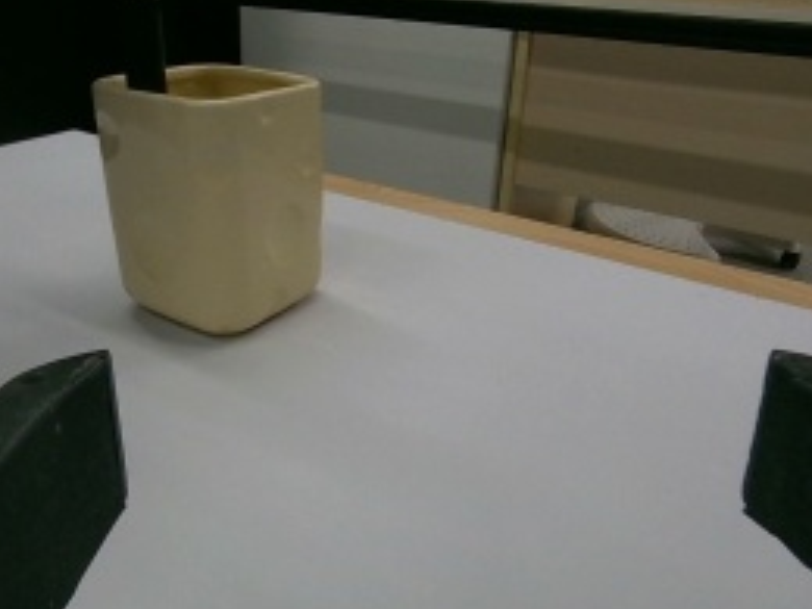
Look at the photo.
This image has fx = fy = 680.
From the image, the width of the cream square ceramic cup seen at (210, 148) is estimated at 3.8 inches.
